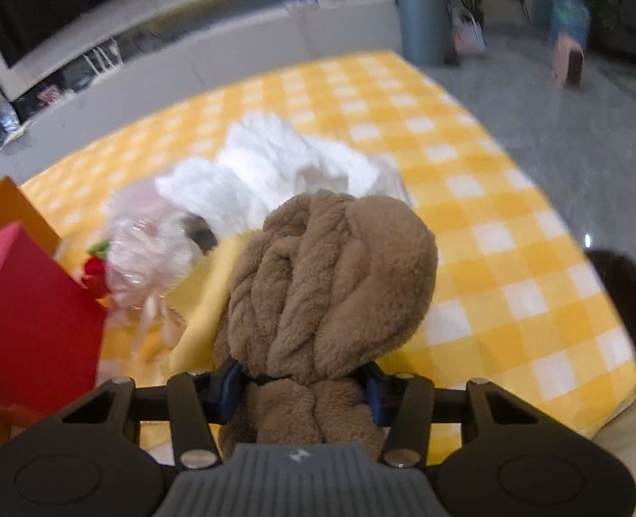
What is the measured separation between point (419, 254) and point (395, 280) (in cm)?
1.0

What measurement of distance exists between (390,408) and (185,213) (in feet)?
0.581

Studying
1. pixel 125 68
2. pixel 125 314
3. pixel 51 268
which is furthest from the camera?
pixel 125 68

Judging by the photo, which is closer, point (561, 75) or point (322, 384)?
point (322, 384)

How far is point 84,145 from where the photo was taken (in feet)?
5.116

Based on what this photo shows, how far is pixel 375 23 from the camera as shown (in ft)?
4.499

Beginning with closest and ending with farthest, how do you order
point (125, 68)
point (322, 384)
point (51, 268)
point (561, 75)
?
1. point (322, 384)
2. point (51, 268)
3. point (561, 75)
4. point (125, 68)

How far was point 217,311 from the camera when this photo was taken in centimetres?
17.1

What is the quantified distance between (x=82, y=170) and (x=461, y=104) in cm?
120.5

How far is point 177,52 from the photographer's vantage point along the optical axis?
1338 mm

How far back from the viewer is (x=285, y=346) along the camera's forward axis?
0.341 feet

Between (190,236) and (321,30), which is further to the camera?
(321,30)

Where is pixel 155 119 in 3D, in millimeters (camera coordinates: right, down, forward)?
(-264, -233, 494)

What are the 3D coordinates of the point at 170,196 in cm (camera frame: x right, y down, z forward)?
(-10.4, -4.5, 22.7)

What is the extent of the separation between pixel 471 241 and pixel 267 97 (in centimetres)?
34.7

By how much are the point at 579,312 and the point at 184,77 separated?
1763mm

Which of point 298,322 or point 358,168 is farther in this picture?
point 358,168

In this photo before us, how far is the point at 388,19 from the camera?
53.45 inches

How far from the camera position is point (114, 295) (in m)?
0.242

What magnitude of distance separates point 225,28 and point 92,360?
164.3 cm

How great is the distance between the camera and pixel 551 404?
164 millimetres

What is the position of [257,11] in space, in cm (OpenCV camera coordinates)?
(-29.7, -129.7, 145.4)

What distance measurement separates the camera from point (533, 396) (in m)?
0.170
